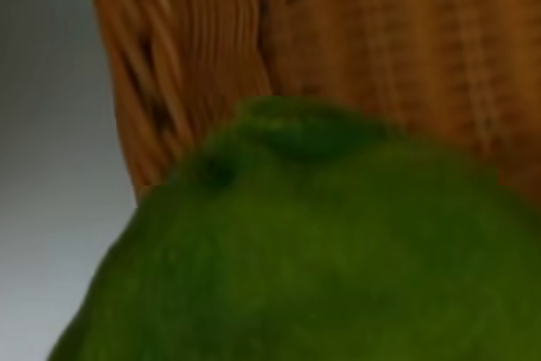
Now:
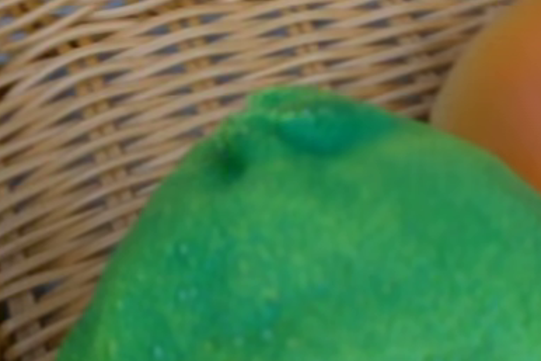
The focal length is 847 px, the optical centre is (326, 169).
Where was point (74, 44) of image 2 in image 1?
out of view
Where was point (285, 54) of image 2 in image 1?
out of view
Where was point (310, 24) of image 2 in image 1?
out of view
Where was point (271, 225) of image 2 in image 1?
moved
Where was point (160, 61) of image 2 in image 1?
out of view
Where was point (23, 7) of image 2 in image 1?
out of view
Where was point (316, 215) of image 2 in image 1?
moved
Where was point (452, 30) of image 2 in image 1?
out of view
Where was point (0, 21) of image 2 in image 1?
out of view
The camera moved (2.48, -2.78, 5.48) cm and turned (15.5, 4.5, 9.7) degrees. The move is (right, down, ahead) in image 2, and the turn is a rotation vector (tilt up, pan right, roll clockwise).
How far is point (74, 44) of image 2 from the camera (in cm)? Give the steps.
Same point in image 1: out of view, so can't triangulate
Depth by eye ≈ 19.1 cm
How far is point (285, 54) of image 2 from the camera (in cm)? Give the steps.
Same point in image 1: out of view, so can't triangulate
Depth by eye ≈ 19.8 cm
